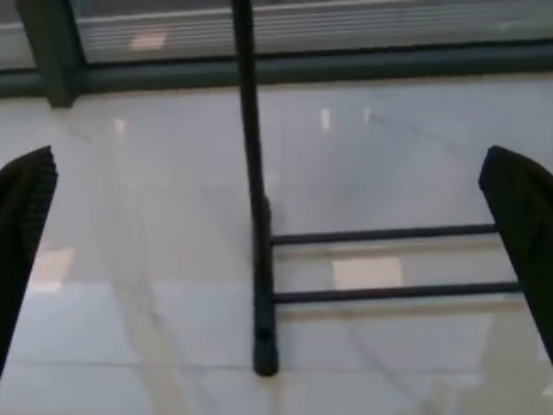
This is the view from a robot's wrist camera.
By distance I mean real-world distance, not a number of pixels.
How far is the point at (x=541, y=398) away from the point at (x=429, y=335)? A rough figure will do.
18 centimetres.
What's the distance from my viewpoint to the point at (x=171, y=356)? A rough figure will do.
94 centimetres.
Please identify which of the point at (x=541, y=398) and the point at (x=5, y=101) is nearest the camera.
The point at (x=541, y=398).
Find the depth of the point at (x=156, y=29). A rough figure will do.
162 centimetres.
